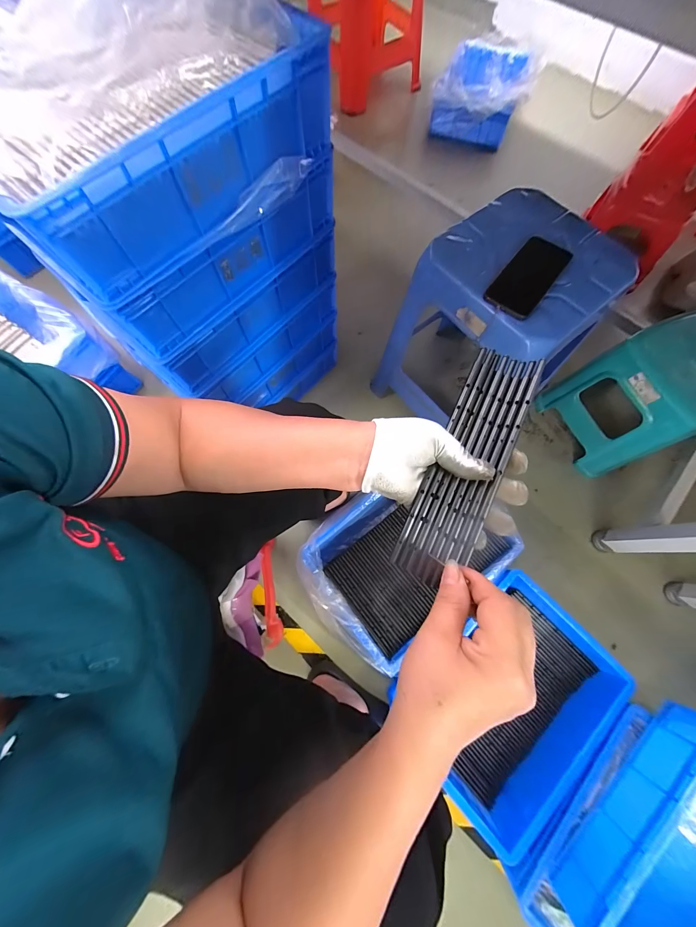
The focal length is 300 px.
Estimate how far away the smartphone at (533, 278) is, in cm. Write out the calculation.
Edge pixels: (553, 243), (502, 311)
Real span across the view ≈ 13.2 cm
Apparent span = sqrt((553 - 502)^2 + (311 - 243)^2) = 85 px
Distance = focal length * real span / apparent span = 300 * 13.2 / 85 = 46.6 cm
